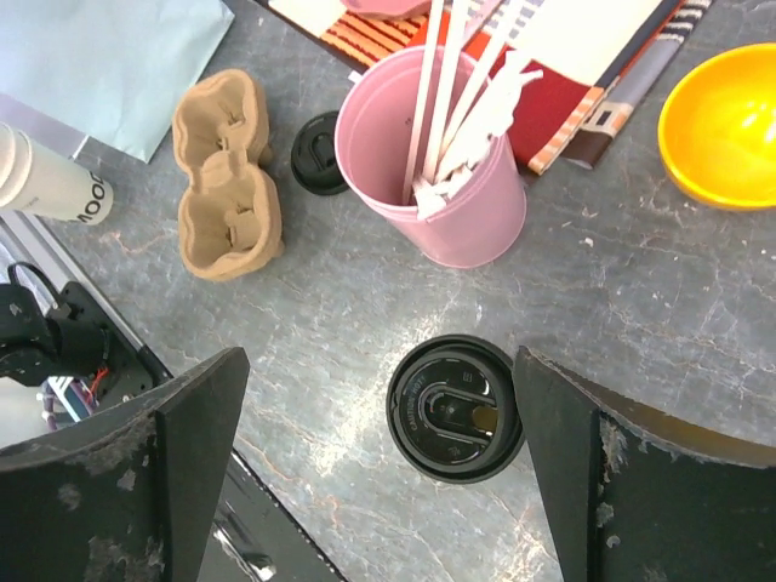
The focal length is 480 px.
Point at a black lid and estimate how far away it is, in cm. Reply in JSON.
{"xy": [313, 160], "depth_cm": 47.1}
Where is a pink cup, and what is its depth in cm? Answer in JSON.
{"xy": [478, 227], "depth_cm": 33.0}
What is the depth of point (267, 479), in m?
0.449
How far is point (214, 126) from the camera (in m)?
0.517
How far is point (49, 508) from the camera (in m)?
0.062
